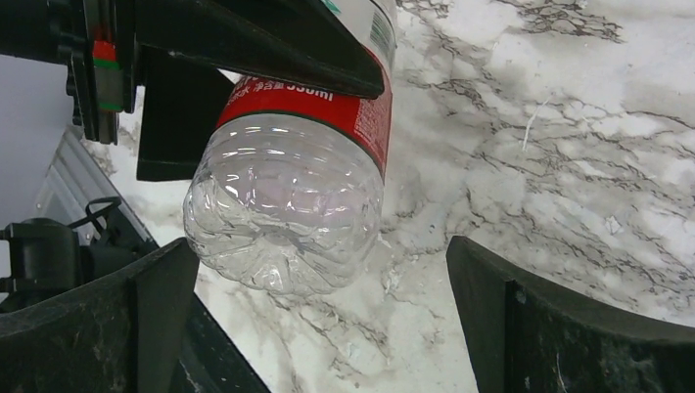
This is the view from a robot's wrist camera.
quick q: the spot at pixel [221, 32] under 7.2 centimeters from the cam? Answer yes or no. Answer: no
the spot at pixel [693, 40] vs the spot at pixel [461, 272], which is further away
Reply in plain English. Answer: The spot at pixel [693, 40] is farther.
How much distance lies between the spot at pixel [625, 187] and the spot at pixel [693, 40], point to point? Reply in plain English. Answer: Just about 9.3 centimeters.
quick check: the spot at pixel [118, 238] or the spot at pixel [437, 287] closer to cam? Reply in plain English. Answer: The nearer one is the spot at pixel [437, 287].
